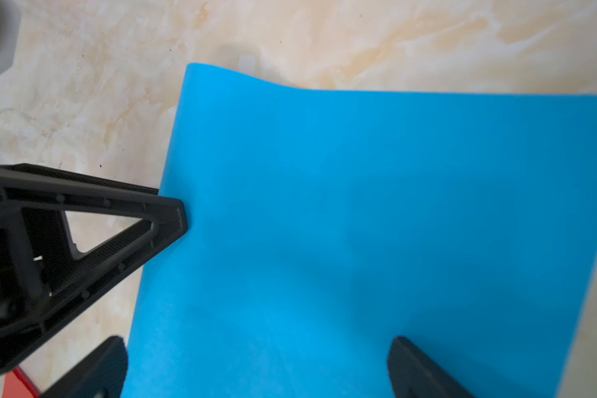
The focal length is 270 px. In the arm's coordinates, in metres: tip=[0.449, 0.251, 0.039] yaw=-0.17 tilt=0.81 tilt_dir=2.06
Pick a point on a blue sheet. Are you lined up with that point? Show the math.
Blue sheet: pixel (384, 214)
Spot straight below the gripper: (293, 339)
Gap right in the picture ≈ 0.039 m
Gap up in the picture ≈ 0.047 m
Picture right, in the arm's axes = (cos(yaw), sin(yaw)) = (cos(-0.17), sin(-0.17)) = (0.986, -0.169)
Picture up, in the arm's axes = (-sin(yaw), cos(yaw)) = (0.169, 0.986)
Move = gap right × picture right + gap up × picture up = 0.039 × (0.986, -0.169) + 0.047 × (0.169, 0.986) = (0.046, 0.040) m
Goal = tip + move = (0.449, 0.251) + (0.046, 0.040) = (0.495, 0.291) m
Length of the move = √(0.046² + 0.040²) = 0.061 m
Lined up (within 0.02 m)? 0.061 ≥ 0.02, so no
